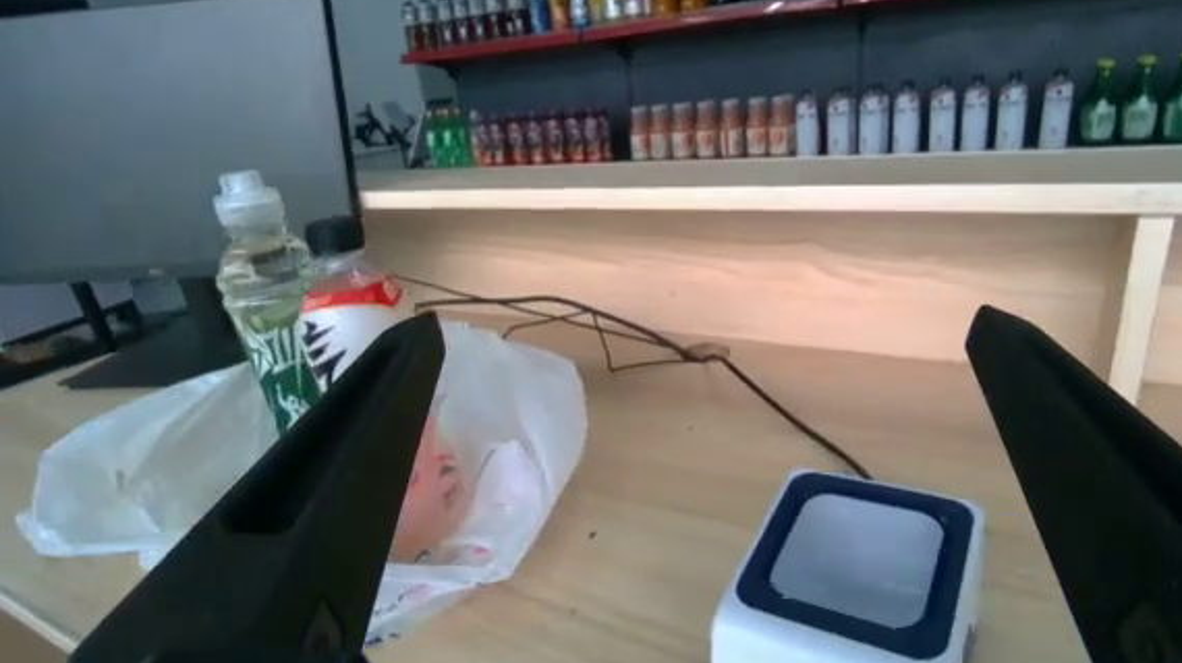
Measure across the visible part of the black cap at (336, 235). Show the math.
Physical span: about 2.8 cm
Edges: (308, 240), (361, 231)
Apparent span = sqrt((361 - 308)^2 + (240 - 231)^2) = 54 px
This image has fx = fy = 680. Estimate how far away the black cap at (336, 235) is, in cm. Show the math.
Distance from the camera = focal length * physical span / apparent span = 680 * 2.8 / 54 = 35.3 cm
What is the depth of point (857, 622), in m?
0.28
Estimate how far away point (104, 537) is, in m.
0.41
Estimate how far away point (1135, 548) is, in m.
0.08
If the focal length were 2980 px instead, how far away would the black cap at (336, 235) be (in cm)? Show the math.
Distance from the camera = focal length * physical span / apparent span = 2980 * 2.8 / 54 = 154.5 cm
